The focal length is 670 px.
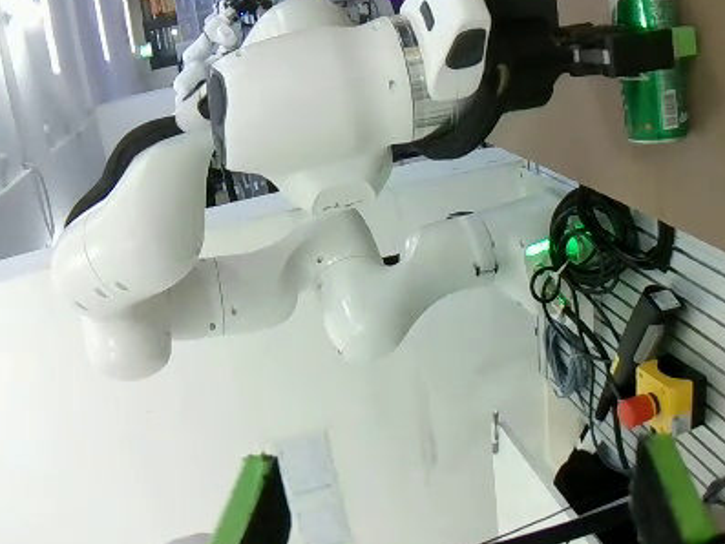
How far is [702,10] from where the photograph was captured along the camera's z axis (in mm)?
422

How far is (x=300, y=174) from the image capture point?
38.4cm

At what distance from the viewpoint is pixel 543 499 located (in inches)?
44.71

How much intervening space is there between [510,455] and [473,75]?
104.4cm

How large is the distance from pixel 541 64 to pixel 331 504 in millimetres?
1130

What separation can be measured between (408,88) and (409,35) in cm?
3.3

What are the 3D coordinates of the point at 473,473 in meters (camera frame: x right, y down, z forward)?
(0.233, 0.429, 1.357)

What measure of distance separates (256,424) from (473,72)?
1.016m

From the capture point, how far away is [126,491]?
4.108ft

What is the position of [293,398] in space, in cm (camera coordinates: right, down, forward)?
(-13.3, 24.0, 124.1)

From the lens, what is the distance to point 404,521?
4.492ft

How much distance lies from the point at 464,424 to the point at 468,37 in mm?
1083

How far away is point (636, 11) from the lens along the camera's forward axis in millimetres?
429

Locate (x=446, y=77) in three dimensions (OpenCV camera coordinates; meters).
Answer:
(0.045, -0.106, 0.350)

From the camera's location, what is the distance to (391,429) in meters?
1.291

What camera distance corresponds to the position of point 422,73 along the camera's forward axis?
14.16 inches

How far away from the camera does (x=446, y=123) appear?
383 mm
